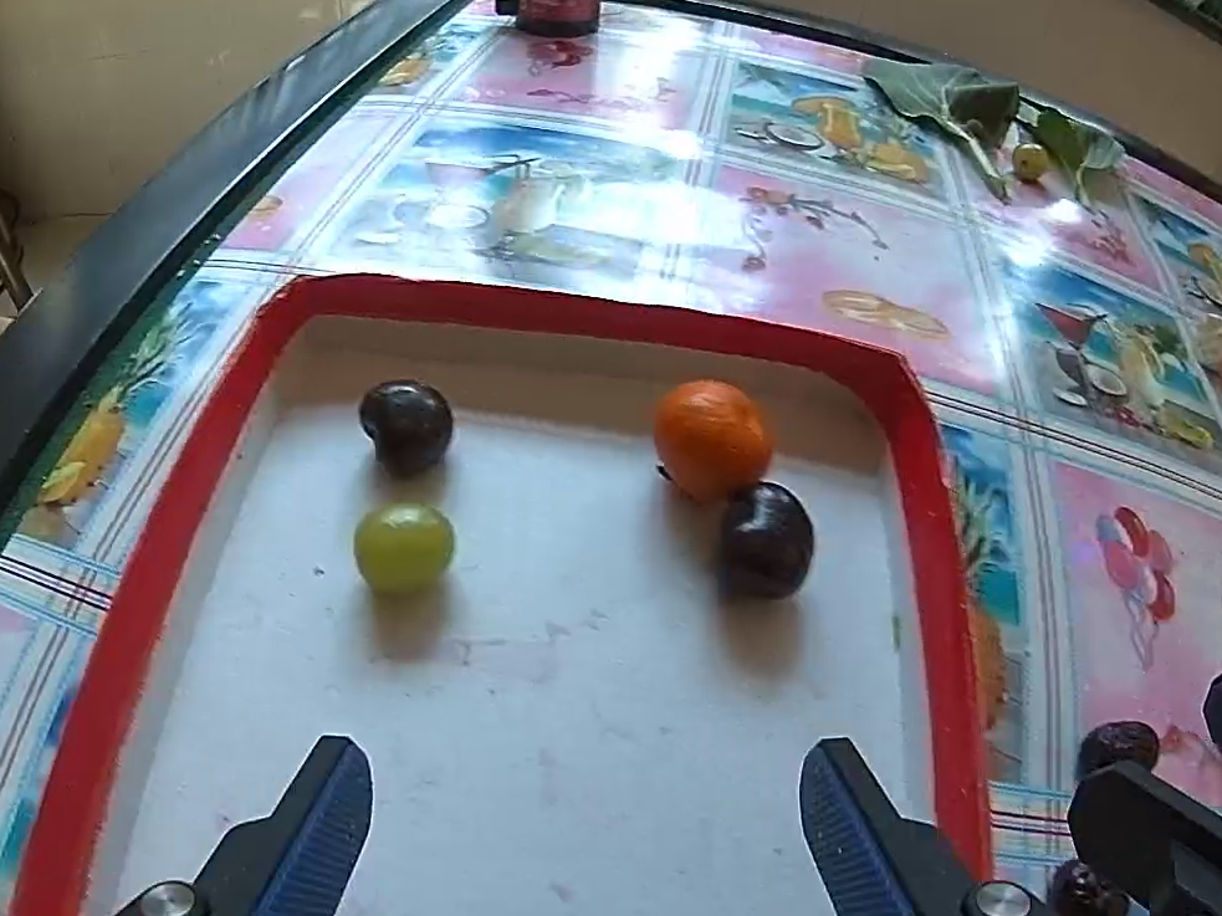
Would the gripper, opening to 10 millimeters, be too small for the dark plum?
yep
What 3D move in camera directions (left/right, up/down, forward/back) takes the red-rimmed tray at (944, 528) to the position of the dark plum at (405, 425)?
146 millimeters left, 27 millimeters up and 4 millimeters forward
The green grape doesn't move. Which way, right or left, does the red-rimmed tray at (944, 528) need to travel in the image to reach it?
left
